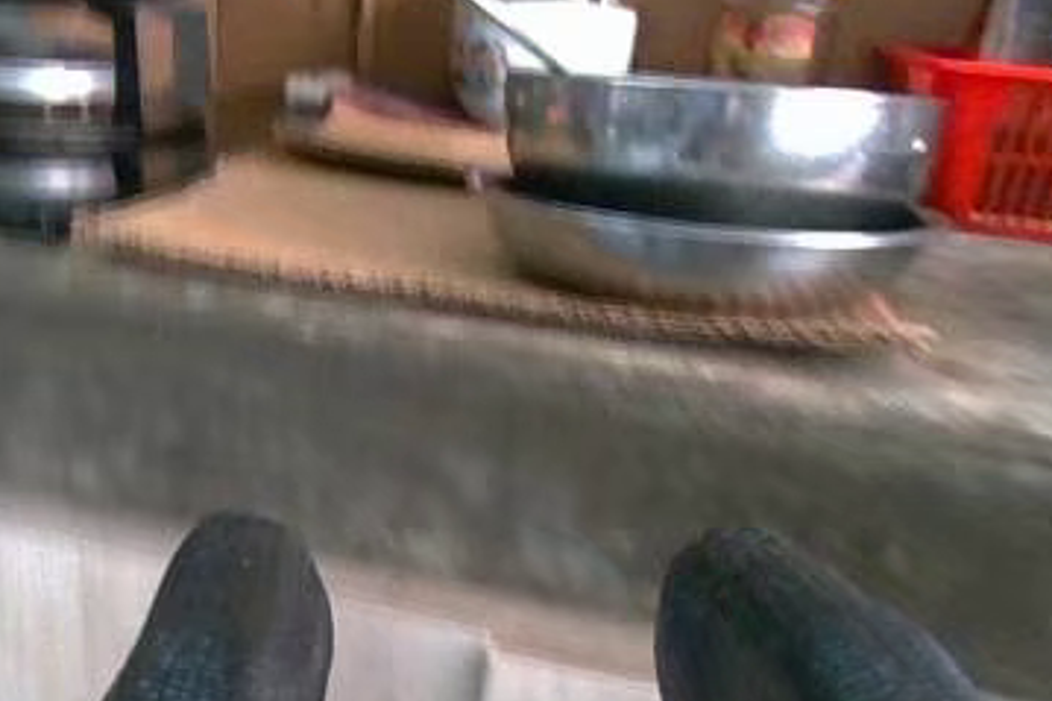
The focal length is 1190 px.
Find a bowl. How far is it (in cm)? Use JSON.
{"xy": [590, 136], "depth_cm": 40.0}
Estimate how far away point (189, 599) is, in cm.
8.3
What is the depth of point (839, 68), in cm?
81.3
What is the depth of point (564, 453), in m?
0.377
